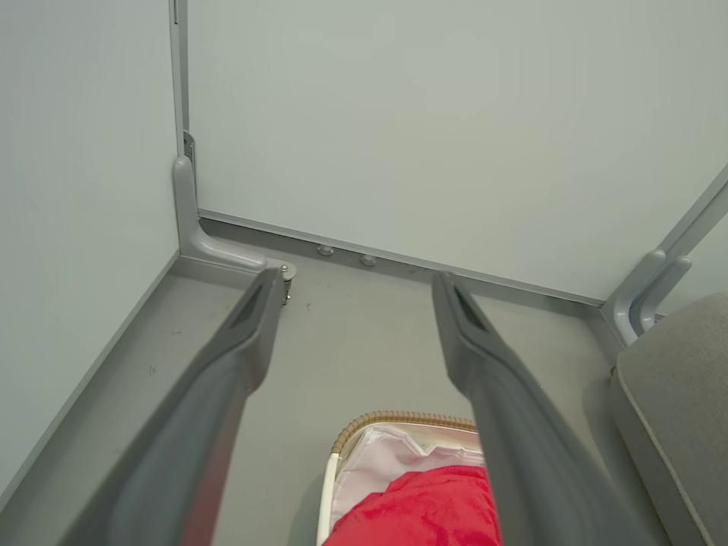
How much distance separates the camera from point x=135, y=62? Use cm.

Approx. 37.5 cm.

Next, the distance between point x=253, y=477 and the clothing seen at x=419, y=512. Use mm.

Approx. 225 mm.

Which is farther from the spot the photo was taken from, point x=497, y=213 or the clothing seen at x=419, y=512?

Point x=497, y=213.

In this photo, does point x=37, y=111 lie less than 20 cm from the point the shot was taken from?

No.

